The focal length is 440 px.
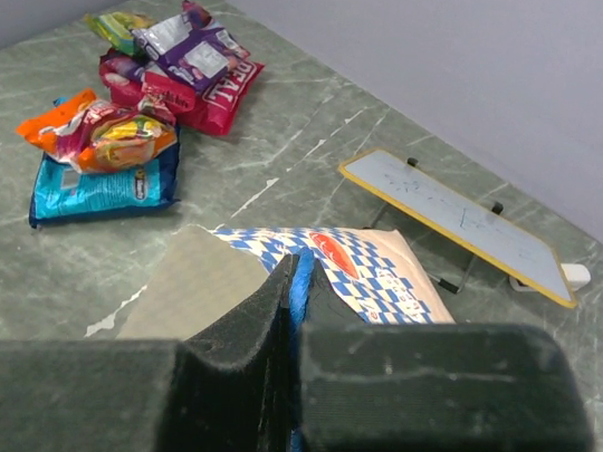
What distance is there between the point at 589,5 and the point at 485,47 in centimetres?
13.9

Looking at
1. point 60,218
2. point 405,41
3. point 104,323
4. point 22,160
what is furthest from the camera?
point 405,41

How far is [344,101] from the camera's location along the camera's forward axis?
773 millimetres

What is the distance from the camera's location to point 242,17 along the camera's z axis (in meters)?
0.869

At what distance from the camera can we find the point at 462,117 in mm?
709

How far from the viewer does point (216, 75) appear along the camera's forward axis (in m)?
0.662

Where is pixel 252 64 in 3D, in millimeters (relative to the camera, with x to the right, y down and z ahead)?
(-82, -273, 735)

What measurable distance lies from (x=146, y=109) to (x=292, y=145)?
0.724ft

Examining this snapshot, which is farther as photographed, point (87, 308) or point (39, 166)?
point (39, 166)

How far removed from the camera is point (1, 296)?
51.3 cm

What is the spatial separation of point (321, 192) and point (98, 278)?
0.317 metres

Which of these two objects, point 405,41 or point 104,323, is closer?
point 104,323

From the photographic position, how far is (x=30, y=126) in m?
0.527

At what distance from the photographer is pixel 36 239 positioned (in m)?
0.556

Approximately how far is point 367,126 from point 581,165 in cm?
33.3

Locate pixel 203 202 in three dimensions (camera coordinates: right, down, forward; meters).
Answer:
(-0.136, -0.033, 0.618)

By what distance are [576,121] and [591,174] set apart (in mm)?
89

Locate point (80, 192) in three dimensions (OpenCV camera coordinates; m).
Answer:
(-0.274, -0.042, 0.552)

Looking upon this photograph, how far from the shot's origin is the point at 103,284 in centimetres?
53.6

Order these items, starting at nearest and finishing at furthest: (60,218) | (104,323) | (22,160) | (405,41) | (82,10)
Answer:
(104,323) → (60,218) → (22,160) → (405,41) → (82,10)

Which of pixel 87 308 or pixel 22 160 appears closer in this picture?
pixel 87 308

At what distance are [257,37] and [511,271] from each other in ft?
2.114

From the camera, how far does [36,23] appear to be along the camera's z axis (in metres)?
0.777
